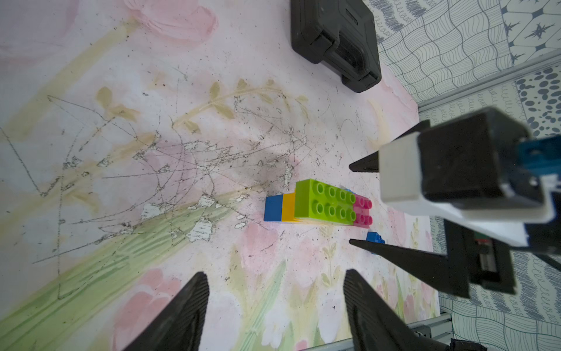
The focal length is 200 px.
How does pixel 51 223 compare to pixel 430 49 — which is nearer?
pixel 51 223

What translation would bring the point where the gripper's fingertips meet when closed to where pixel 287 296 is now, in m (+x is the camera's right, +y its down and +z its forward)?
(0.016, 0.112, 0.178)

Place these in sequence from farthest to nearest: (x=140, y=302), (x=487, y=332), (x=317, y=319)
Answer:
1. (x=487, y=332)
2. (x=317, y=319)
3. (x=140, y=302)

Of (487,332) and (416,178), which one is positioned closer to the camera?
(416,178)

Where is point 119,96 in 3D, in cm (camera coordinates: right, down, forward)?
(-15.5, -6.9, 19.4)

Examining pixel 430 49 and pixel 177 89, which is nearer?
pixel 177 89

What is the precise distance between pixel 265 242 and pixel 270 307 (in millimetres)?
76

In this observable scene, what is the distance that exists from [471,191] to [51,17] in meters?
0.32

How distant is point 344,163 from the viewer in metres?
0.41

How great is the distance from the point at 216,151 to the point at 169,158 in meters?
0.05

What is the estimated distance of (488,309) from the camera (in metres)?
0.58

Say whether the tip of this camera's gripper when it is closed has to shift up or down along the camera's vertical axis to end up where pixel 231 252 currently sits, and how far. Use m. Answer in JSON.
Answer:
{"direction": "down", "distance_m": 0.040}

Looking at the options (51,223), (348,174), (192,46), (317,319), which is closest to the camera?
(51,223)

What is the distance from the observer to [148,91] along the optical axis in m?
0.21

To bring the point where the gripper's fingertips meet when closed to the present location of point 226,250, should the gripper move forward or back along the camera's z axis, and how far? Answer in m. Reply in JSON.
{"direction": "forward", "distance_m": 0.137}

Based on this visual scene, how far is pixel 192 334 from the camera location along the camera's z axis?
81 millimetres

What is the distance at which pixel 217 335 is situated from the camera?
0.690 feet

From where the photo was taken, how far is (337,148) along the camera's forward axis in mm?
406

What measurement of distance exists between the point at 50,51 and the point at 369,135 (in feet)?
1.80

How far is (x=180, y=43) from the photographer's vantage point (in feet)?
0.79

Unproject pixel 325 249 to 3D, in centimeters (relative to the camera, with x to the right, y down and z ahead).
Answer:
(8.3, 12.4, 33.4)

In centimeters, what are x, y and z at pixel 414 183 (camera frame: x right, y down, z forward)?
(5.7, 0.5, 8.1)

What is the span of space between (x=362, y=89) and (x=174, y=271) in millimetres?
501

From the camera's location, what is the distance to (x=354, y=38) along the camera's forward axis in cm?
39.8

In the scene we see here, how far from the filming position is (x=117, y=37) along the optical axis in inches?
7.94

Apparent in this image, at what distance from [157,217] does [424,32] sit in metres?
0.81

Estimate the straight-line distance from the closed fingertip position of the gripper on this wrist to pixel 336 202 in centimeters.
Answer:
10.9
